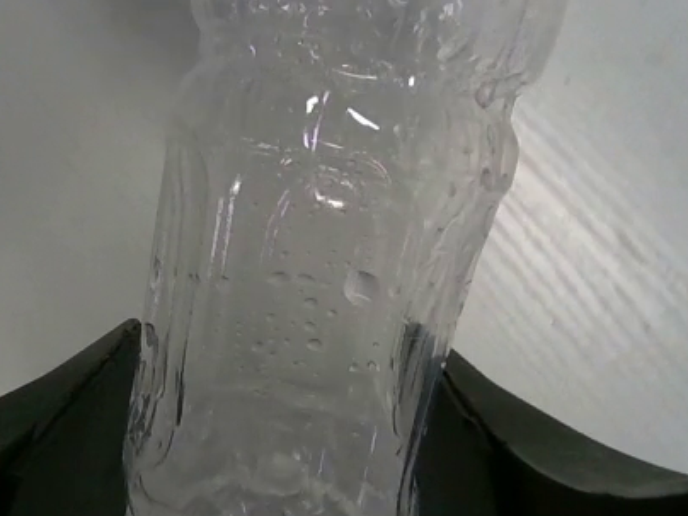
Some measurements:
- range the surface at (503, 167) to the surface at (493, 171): 0.7cm
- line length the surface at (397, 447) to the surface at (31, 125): 18.1cm
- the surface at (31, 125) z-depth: 23.2cm
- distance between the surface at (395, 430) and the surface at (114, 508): 5.4cm
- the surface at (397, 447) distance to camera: 12.8cm
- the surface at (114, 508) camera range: 11.6cm
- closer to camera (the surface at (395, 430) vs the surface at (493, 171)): the surface at (395, 430)
